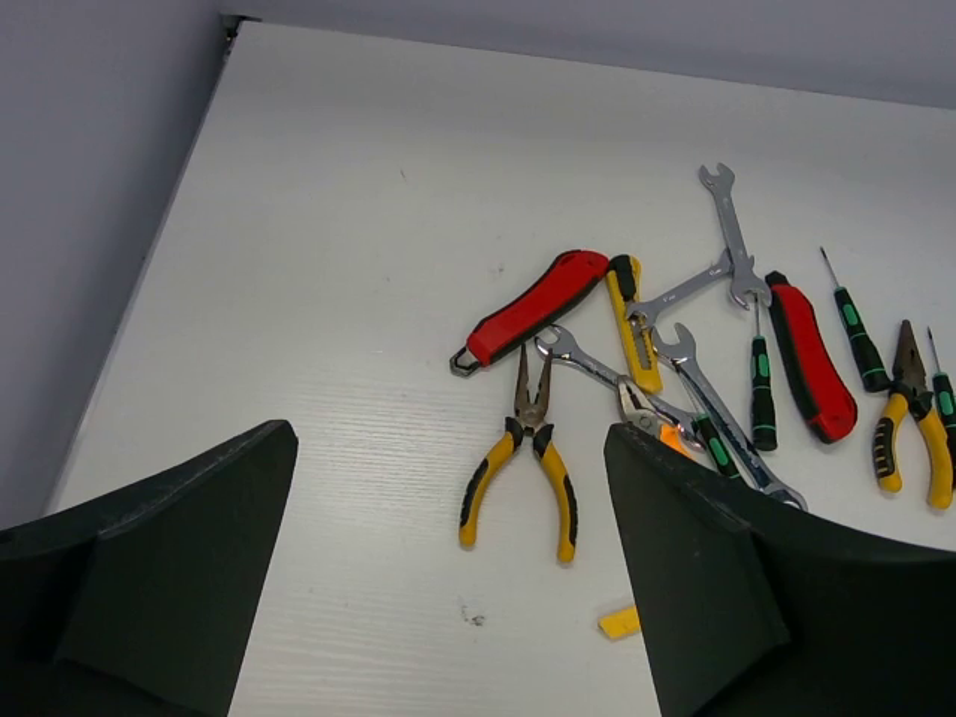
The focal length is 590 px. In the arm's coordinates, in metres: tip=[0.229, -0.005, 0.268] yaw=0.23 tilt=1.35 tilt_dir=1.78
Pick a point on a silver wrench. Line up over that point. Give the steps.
Silver wrench: at (744, 283)
Where the gripper would land: (431, 574)
Error right in the image ≈ 0.257 m
Error up in the image ≈ 0.237 m
Image right, in the arm's axes = (cos(yaw), sin(yaw)) = (cos(0.23), sin(0.23)) = (0.974, 0.228)
Image up, in the arm's axes = (-sin(yaw), cos(yaw)) = (-0.228, 0.974)
Move = error right × image right + error up × image up = 0.257 × (0.974, 0.228) + 0.237 × (-0.228, 0.974) = (0.196, 0.289) m
Target = tip + move = (0.229, -0.005) + (0.196, 0.289) = (0.425, 0.284) m
Distance to move = √(0.196² + 0.289²) = 0.349 m
Lined up to begin with (within 0.02 m)? 0.349 ≥ 0.02, so no
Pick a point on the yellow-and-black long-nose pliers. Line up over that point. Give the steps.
Yellow-and-black long-nose pliers: at (529, 414)
Where the gripper would land: (431, 574)
Error right in the image ≈ 0.068 m
Error up in the image ≈ 0.112 m
Image right, in the arm's axes = (cos(yaw), sin(yaw)) = (cos(0.23), sin(0.23)) = (0.974, 0.228)
Image up, in the arm's axes = (-sin(yaw), cos(yaw)) = (-0.228, 0.974)
Move = error right × image right + error up × image up = 0.068 × (0.974, 0.228) + 0.112 × (-0.228, 0.974) = (0.041, 0.125) m
Target = tip + move = (0.229, -0.005) + (0.041, 0.125) = (0.270, 0.120) m
Distance to move = √(0.041² + 0.125²) = 0.132 m
Lined up to begin with (within 0.02 m)? 0.132 ≥ 0.02, so no
